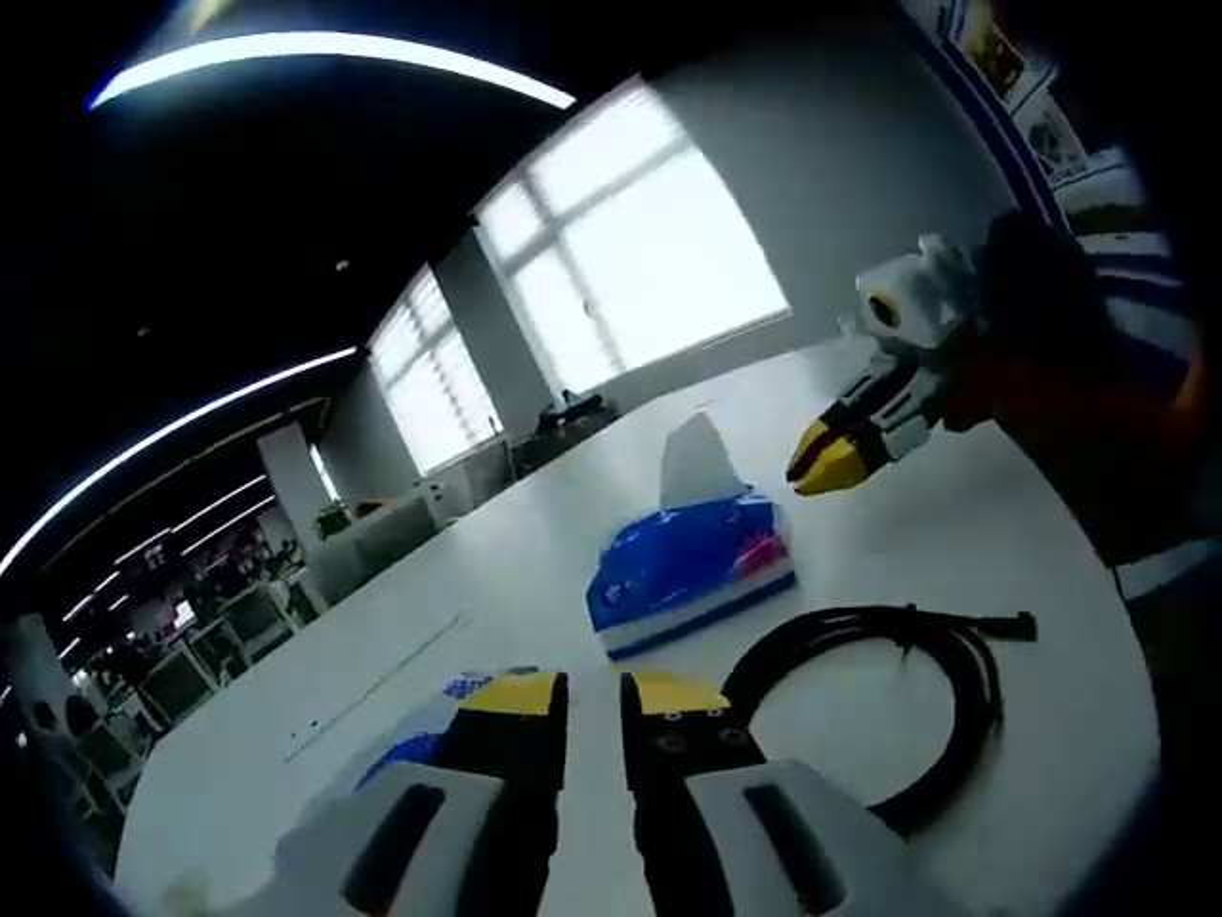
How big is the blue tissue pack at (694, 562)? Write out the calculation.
Physical size: about 13.4 cm
Opposite edges: (588, 609), (775, 528)
Size in pixels = sqrt((775 - 588)^2 + (609 - 528)^2) = 204 px
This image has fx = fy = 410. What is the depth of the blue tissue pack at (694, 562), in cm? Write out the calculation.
Distance = focal length * physical size / size in pixels = 410 * 13.4 / 204 = 26.9 cm
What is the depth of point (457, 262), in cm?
298.9
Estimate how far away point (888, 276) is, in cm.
18.0
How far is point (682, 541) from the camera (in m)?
0.259
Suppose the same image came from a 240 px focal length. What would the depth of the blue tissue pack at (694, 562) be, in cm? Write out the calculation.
Distance = focal length * physical size / size in pixels = 240 * 13.4 / 204 = 15.8 cm
